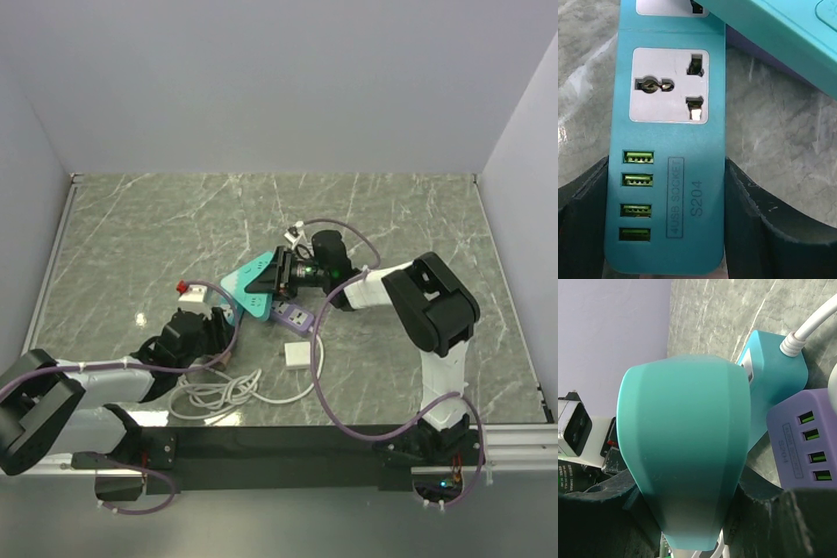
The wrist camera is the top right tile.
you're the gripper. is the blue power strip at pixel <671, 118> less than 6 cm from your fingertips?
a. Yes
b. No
a
